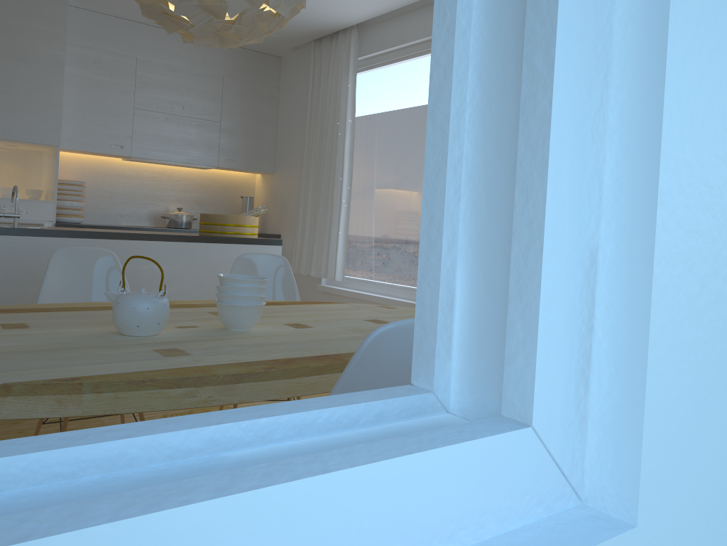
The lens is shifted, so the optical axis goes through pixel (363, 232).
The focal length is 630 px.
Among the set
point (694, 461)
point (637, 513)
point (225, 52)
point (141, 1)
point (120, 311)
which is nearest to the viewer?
point (637, 513)

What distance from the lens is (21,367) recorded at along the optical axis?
1.27 m

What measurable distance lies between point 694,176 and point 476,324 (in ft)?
0.27

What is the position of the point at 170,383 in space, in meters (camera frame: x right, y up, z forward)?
(-0.39, -0.30, 1.26)

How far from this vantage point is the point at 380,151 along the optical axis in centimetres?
508

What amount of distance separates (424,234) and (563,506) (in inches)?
3.8

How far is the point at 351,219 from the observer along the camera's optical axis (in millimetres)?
5346

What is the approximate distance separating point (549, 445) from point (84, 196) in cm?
571

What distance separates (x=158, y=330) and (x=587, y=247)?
164cm

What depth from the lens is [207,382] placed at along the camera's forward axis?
1300mm

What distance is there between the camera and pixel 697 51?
19 cm

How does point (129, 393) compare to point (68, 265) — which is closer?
point (129, 393)

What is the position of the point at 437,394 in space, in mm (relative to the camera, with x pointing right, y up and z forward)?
(25, -55, 215)

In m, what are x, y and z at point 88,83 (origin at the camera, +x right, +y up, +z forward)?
(-2.26, 1.23, 5.16)

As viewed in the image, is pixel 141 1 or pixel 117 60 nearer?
pixel 141 1

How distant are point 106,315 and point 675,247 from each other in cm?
203

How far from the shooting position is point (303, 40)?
18.4 feet

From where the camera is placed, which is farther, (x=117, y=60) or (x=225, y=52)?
(x=225, y=52)

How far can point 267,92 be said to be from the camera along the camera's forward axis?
6167 millimetres

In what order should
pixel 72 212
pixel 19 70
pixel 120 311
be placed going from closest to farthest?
pixel 120 311 → pixel 19 70 → pixel 72 212

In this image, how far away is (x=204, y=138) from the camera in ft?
19.0

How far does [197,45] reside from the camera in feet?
6.32

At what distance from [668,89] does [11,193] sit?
5525 mm
